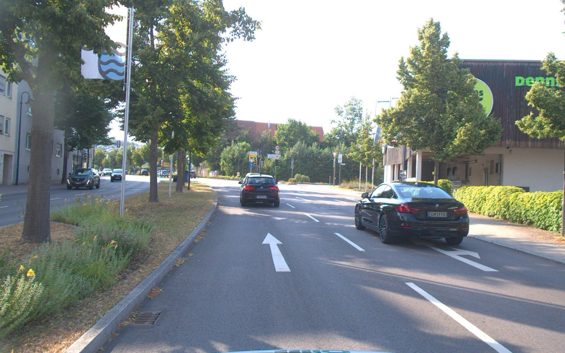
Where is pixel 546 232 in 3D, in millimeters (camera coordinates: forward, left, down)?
(12869, -7030, 1528)

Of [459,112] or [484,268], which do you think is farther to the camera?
[459,112]

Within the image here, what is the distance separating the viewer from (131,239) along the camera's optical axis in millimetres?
7949

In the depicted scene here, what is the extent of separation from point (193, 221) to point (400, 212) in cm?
615

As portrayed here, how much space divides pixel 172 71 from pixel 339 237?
34.2ft

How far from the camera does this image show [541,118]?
11259 millimetres

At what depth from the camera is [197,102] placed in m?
18.0

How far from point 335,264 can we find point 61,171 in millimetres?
50000

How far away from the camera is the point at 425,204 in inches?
387

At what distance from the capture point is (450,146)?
2115 cm

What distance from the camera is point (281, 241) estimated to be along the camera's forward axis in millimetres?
10918

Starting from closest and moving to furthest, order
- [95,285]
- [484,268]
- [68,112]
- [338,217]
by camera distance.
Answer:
[95,285] < [484,268] < [338,217] < [68,112]

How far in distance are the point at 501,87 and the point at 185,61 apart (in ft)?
73.9

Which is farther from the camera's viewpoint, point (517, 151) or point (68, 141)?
point (68, 141)

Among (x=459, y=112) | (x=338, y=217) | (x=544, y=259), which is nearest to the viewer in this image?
(x=544, y=259)

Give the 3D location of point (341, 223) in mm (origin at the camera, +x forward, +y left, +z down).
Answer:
(15146, -1738, 1519)

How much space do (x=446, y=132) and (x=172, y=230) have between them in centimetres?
1490

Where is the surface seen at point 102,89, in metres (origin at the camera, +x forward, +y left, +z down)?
(16.60, 6.46, -2.81)

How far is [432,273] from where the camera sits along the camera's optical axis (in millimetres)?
7561

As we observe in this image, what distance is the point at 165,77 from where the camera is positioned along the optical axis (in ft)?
57.6

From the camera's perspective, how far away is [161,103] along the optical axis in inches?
715

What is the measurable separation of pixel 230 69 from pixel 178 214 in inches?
256

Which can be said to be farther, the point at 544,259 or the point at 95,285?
the point at 544,259
